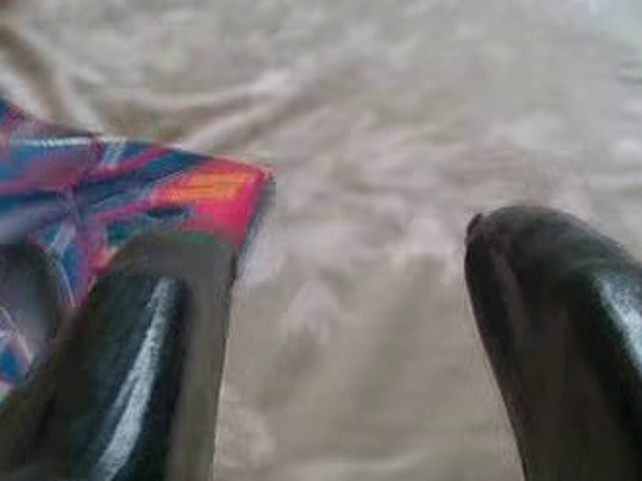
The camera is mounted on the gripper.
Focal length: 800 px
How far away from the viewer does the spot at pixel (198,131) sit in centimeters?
39 centimetres
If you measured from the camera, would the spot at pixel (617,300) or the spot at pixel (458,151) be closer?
the spot at pixel (617,300)
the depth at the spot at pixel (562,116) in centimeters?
41 centimetres
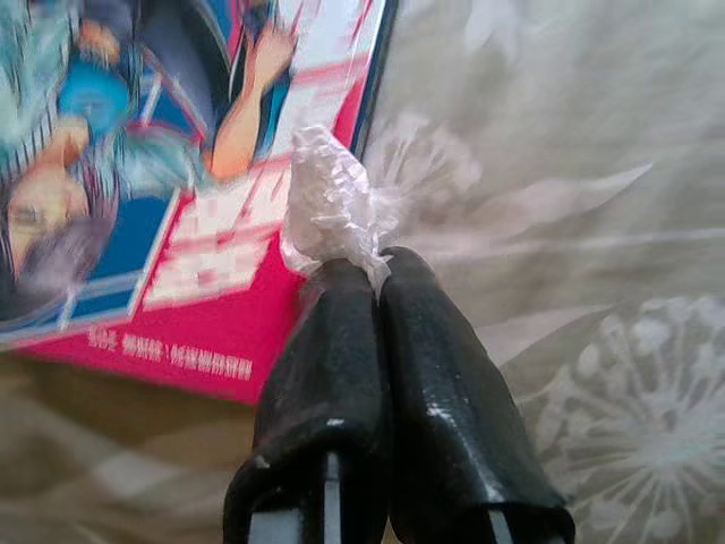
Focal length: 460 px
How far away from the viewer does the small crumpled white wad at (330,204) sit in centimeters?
10 centimetres
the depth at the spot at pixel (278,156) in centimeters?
13 centimetres
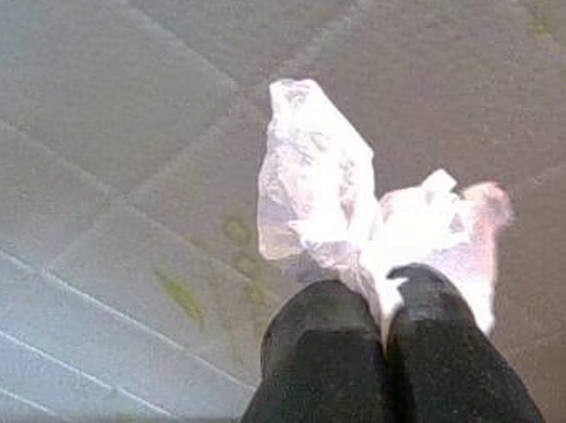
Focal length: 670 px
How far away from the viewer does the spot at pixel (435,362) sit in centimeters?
7 centimetres
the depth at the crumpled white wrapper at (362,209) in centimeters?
10 centimetres
